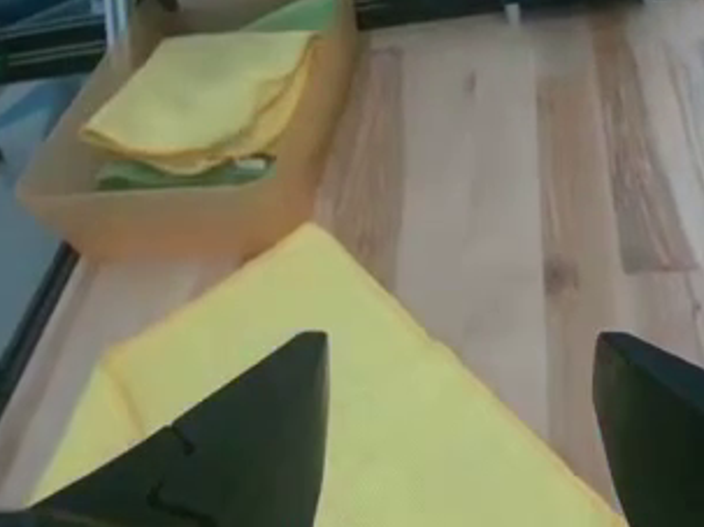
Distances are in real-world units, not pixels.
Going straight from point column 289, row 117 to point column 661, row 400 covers 42.5 centimeters.
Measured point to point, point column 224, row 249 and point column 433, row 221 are 13.6 centimeters apart.
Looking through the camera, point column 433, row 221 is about 47.4 centimeters away.
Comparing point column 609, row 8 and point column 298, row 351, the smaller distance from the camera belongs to point column 298, row 351.
